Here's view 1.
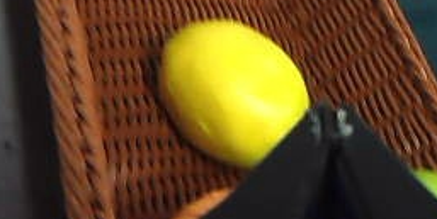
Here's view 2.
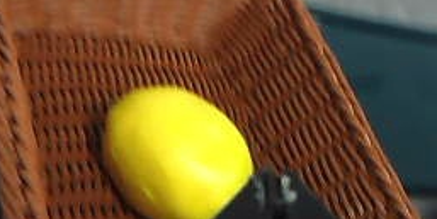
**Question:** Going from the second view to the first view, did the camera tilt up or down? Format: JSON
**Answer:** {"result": "down"}

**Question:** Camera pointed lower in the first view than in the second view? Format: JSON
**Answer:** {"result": "yes"}

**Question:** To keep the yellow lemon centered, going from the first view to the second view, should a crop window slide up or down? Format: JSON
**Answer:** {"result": "down"}

